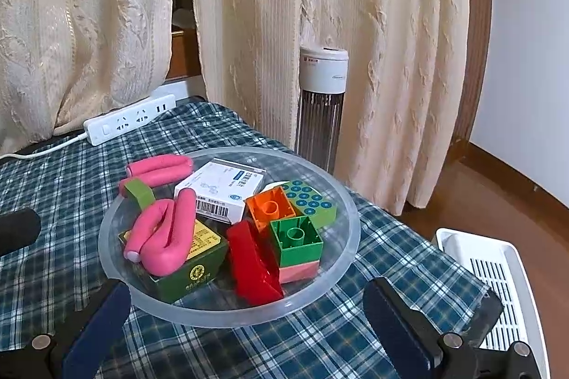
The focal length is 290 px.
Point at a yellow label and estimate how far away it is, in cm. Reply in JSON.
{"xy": [205, 238], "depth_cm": 21.0}
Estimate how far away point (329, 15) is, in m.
0.669
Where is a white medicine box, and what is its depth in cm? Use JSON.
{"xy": [221, 189], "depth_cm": 24.9}
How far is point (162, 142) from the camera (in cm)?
43.7
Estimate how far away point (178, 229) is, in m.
0.187
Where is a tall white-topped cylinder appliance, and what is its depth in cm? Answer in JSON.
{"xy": [323, 104], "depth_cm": 61.4}
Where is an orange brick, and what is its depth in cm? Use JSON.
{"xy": [270, 208], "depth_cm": 22.9}
